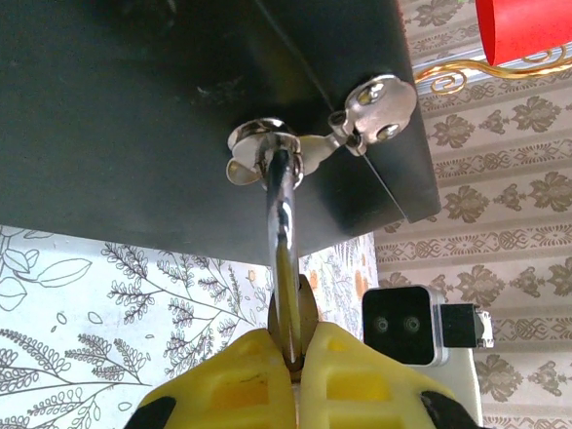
Q: please estimate depth for the spot at pixel (554,327)
Report lengths in cm.
A: 56.7 centimeters
Q: Under 9 centimeters from the camera, the spot at pixel (359,12)? Yes or no?
A: yes
Q: Can you see whether the spot at pixel (77,324) or the spot at pixel (482,104) is farther from the camera?
A: the spot at pixel (482,104)
Q: Which one is more distant from the lens: the spot at pixel (165,234) or the spot at pixel (470,8)?
A: the spot at pixel (470,8)
